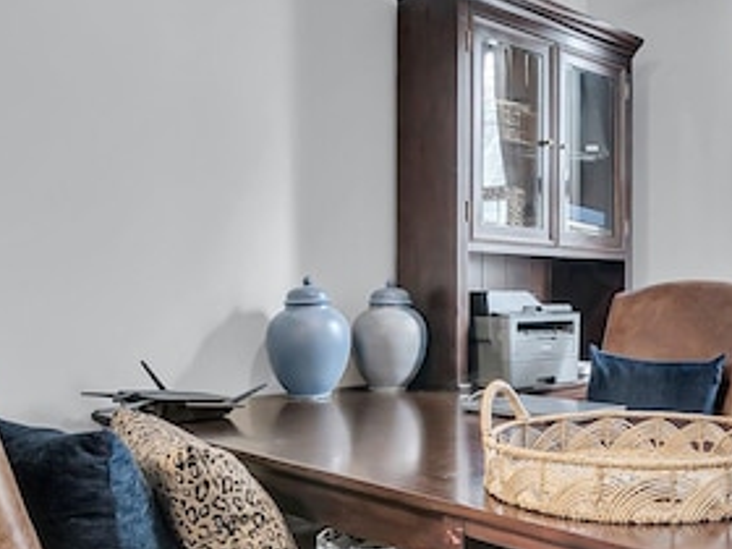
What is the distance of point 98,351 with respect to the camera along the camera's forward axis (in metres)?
2.31

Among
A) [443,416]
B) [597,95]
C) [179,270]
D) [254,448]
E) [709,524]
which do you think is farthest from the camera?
[597,95]

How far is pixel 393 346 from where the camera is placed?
2.57 metres

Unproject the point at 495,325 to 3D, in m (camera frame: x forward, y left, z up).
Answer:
(2.66, -0.43, -0.17)

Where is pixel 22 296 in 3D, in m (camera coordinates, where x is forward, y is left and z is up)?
(2.21, 0.79, -0.06)

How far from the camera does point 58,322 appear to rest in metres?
2.26

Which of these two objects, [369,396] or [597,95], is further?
[597,95]

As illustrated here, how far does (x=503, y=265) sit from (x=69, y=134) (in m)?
1.54

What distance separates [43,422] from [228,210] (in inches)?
29.3

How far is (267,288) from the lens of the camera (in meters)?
2.62

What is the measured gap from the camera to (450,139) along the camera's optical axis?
2687 mm

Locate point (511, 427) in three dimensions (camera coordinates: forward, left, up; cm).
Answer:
(132, -24, -25)

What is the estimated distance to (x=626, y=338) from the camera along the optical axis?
244cm

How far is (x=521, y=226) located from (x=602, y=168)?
56 centimetres

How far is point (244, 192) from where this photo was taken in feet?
8.44

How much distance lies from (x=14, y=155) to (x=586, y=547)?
1755 mm

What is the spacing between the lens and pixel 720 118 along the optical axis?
9.91 feet

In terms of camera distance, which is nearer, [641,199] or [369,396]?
[369,396]

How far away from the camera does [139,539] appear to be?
130cm

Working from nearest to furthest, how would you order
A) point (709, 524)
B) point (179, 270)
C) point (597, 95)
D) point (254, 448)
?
point (709, 524)
point (254, 448)
point (179, 270)
point (597, 95)

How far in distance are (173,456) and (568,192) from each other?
79.2 inches

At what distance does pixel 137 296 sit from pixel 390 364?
0.73 metres

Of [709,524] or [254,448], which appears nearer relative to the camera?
[709,524]
